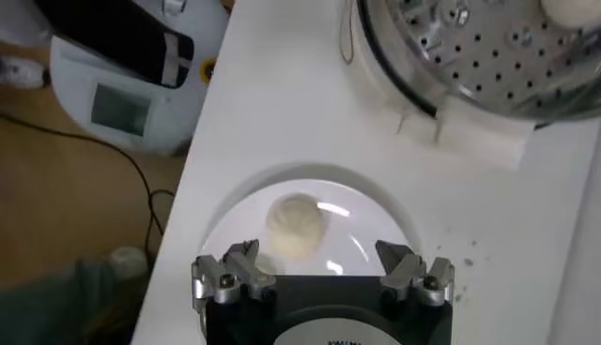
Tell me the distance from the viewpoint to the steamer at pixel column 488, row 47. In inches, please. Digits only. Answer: 12.6
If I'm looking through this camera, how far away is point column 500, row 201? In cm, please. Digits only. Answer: 46.5
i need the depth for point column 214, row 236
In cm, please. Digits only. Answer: 41.4
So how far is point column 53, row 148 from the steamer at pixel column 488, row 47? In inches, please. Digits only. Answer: 55.5
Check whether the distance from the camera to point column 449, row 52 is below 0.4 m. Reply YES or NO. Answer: YES
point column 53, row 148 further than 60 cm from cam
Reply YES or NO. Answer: YES
